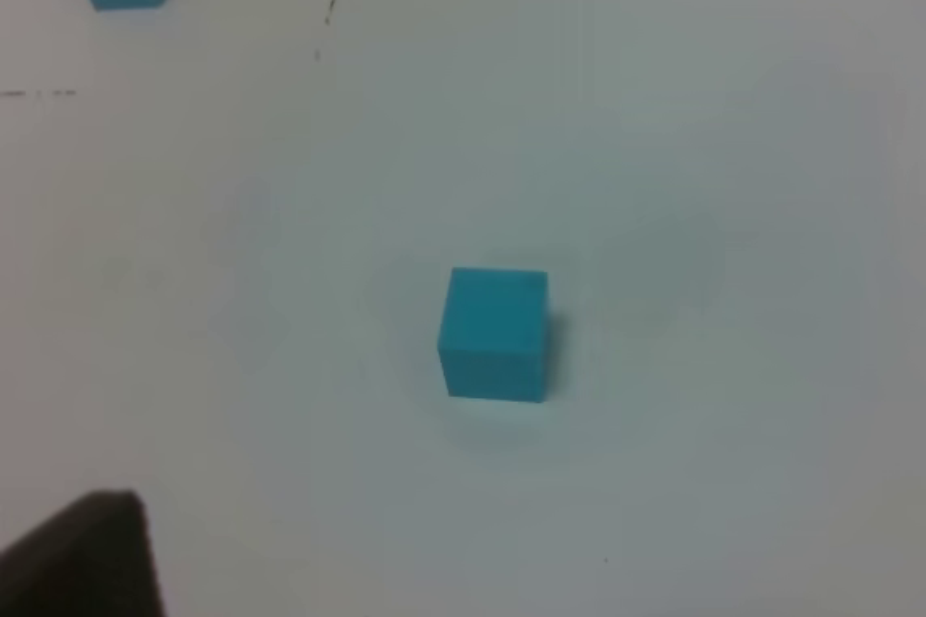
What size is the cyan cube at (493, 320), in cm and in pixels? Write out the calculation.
Actual size ≈ 5.3 cm
Edge pixels: (490, 398), (496, 270)
Size in the image = √((496 − 490)² + (398 − 270)²) = 128 px
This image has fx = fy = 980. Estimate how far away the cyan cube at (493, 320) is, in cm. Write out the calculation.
Distance from the camera = focal length × actual size ÷ size in the image = 980 × 5.3 ÷ 128 = 40.6 cm
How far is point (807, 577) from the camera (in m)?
0.361
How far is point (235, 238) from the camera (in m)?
0.471
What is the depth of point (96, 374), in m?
0.425
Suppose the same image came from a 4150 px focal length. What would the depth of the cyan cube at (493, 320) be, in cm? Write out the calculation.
Distance from the camera = focal length × actual size ÷ size in the image = 4150 × 5.3 ÷ 128 = 171.8 cm
